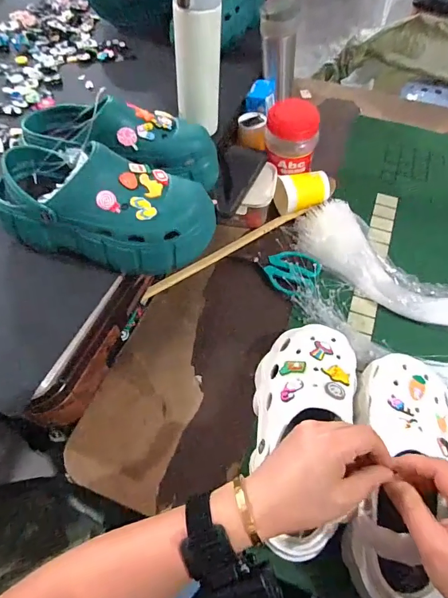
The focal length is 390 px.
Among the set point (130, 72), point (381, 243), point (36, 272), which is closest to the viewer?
point (36, 272)

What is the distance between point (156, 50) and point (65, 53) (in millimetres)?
178

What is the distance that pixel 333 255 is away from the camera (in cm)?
62.3

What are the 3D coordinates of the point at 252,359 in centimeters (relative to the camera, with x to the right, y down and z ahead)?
(4.0, 8.3, 54.1)

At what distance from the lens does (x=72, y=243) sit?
47.7cm

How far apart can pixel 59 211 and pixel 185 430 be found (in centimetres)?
30.1

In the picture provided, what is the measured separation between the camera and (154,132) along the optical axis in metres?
0.51

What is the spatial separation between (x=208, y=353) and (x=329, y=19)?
2461 mm

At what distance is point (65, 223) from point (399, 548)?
0.46 metres

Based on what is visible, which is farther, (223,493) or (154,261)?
(154,261)

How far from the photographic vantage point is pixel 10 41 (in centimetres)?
79.9

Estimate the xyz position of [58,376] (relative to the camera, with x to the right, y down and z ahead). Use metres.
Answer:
(-0.185, 0.087, 0.446)

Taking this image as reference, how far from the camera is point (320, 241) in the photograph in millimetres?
621

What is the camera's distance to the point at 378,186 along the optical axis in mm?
790

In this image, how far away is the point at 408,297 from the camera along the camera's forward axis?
58.7 centimetres

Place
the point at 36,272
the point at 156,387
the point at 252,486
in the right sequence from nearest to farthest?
the point at 252,486 < the point at 156,387 < the point at 36,272

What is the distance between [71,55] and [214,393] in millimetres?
708

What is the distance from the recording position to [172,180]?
47.0cm

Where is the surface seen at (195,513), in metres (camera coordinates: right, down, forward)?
(-0.022, 0.166, 0.304)

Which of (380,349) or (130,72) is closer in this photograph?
(380,349)

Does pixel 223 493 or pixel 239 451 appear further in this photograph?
pixel 239 451

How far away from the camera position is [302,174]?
0.67 metres
